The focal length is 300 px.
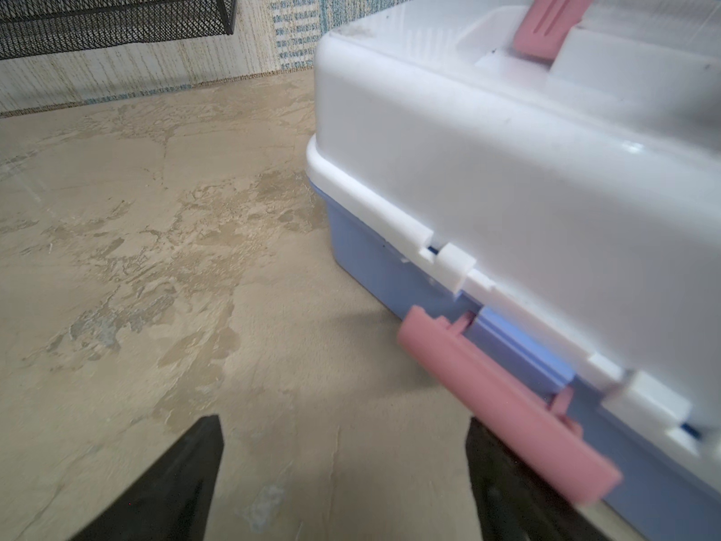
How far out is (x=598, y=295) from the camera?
86 millimetres

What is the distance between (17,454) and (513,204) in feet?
0.833

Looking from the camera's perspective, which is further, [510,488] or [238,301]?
[238,301]

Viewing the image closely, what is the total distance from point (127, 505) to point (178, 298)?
0.164 m

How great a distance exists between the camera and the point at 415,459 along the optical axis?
5.86 inches

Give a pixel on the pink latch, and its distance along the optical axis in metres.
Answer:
(505,411), 0.069 metres

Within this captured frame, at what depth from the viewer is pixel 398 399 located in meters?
0.164

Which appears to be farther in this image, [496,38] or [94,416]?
[94,416]

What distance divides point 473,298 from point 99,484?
0.191 metres

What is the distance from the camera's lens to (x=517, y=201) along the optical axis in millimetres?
88

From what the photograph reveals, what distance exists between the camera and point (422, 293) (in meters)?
0.149

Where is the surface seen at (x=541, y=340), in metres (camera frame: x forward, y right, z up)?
(0.103, 0.058, -0.021)

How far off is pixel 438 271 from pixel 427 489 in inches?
3.77

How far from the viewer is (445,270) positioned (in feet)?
0.376

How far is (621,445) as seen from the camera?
10.7 centimetres

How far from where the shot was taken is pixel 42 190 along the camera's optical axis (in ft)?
0.904

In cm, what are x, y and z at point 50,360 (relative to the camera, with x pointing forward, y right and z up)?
(17.7, -19.2, -5.3)

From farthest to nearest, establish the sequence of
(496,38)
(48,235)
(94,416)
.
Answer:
1. (48,235)
2. (94,416)
3. (496,38)
